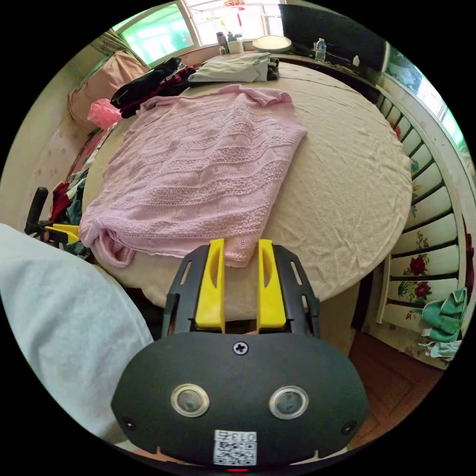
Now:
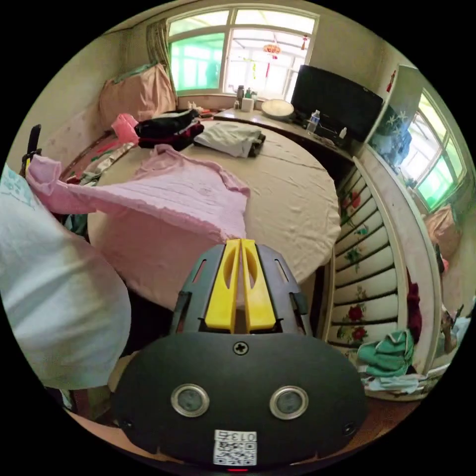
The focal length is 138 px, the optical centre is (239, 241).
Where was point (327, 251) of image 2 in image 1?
[410, 186]
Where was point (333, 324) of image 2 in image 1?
[393, 278]
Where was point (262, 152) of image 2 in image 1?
[281, 75]
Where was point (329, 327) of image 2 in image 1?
[389, 282]
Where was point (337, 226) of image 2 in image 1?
[405, 156]
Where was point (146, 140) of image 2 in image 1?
[128, 107]
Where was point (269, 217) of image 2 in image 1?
[338, 138]
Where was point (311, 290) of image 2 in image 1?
hidden
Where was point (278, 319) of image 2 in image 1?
on the gripper
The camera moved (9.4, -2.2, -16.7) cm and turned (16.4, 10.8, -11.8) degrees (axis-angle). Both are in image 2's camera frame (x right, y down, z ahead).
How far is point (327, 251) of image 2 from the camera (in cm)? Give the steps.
Match in image 1: (410, 186)
Lens distortion: too large to triangulate
Depth ≈ 41.4 cm
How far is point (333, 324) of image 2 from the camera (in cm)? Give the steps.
Match in image 1: (393, 278)
Lens distortion: too large to triangulate
Depth ≈ 67.0 cm
